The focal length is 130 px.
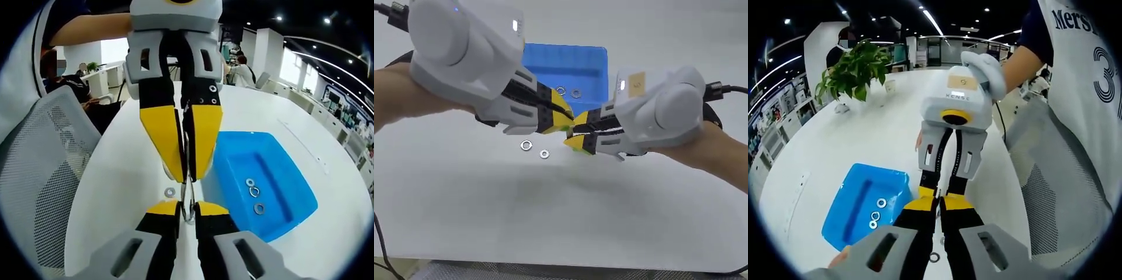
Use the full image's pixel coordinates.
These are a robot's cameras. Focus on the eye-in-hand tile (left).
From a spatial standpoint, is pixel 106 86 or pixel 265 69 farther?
pixel 265 69

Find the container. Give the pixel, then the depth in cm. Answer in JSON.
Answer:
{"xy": [278, 196], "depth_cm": 15.5}

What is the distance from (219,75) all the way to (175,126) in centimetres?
5.3

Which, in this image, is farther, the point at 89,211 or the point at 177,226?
the point at 89,211

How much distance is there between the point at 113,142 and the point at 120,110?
174 mm

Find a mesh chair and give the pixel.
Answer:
(43,190)

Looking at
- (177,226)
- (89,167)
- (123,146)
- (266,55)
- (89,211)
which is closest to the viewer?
(177,226)

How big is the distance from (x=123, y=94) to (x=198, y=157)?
327.8 centimetres

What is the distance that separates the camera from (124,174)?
182 mm

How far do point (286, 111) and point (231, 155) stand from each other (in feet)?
1.869

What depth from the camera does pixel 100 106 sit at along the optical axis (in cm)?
78.7

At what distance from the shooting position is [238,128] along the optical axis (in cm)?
31.7

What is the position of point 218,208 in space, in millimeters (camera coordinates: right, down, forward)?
(25, 53, 87)

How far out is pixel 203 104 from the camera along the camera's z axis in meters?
0.080

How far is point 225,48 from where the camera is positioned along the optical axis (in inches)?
58.44

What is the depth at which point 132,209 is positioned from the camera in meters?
0.139

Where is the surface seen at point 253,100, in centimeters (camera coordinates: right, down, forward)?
(32.0, -19.3, 54.5)

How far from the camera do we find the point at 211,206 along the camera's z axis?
3.56 inches

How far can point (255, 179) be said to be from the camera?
0.187 meters
